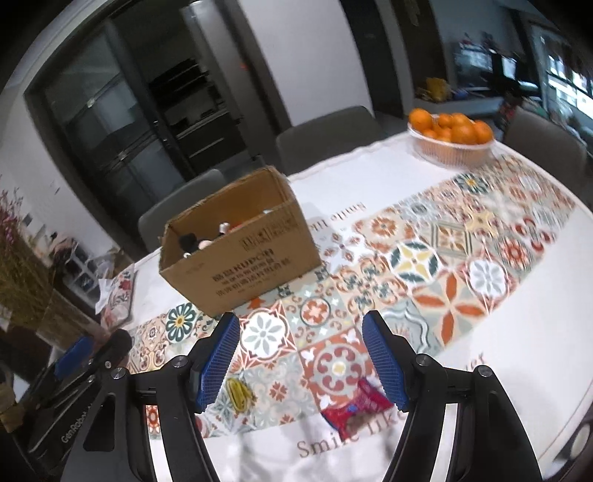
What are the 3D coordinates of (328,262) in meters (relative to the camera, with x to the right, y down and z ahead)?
(0.050, 0.013, 0.400)

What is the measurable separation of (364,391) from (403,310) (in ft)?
0.425

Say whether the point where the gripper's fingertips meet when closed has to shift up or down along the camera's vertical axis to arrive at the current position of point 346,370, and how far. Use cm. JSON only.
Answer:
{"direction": "down", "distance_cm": 11.6}

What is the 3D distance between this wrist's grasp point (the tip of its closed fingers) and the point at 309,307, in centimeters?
23.0

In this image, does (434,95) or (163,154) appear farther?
(434,95)

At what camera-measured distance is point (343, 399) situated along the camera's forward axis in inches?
9.75

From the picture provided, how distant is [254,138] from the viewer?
1.469m

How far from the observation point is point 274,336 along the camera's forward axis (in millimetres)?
340

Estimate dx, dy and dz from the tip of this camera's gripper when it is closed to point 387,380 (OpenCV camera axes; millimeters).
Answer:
(34, 15, -51)

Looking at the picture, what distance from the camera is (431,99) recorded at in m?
1.716

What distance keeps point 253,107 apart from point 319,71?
51.8 cm

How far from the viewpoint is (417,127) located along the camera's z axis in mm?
492

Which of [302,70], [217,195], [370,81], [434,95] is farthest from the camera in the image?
[370,81]

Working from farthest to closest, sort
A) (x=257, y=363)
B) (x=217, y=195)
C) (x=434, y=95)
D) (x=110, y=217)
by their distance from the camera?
(x=434, y=95) > (x=110, y=217) > (x=217, y=195) > (x=257, y=363)

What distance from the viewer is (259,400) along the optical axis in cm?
27.6

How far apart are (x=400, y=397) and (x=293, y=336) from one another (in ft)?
0.917

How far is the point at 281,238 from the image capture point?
12.78 inches

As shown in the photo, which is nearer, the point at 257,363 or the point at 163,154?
the point at 257,363

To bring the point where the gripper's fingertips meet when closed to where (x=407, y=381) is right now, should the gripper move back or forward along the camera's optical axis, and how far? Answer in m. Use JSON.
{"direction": "back", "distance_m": 0.064}

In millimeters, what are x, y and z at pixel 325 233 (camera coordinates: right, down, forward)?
(50, -44, 452)

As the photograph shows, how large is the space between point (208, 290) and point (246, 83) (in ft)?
4.838

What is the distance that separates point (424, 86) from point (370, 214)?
2.697 metres

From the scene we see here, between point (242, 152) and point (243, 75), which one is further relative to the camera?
point (242, 152)

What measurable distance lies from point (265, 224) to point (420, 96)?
2.722 metres

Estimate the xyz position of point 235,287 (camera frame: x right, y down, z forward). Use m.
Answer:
(-0.105, 0.053, 0.361)

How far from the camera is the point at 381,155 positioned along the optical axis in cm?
58.5

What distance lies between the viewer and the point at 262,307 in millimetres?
382
